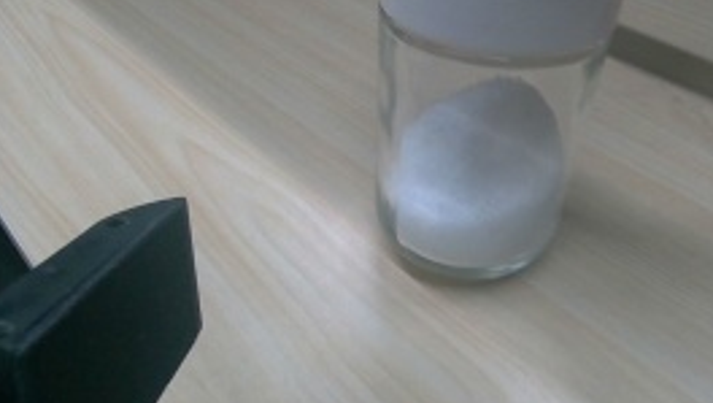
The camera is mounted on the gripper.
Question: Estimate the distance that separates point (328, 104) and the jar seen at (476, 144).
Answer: approx 0.130 metres

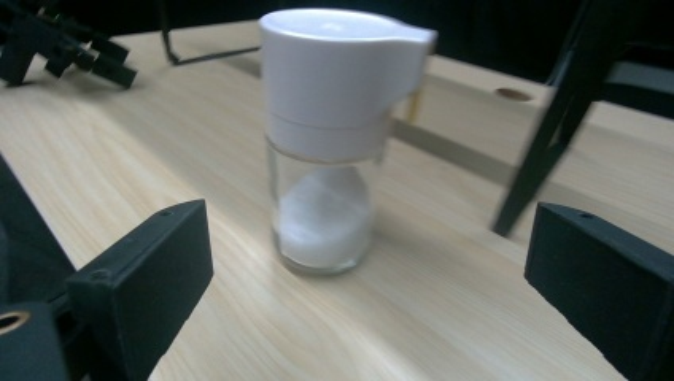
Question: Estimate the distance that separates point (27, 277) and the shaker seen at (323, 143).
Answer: approx 0.180 metres

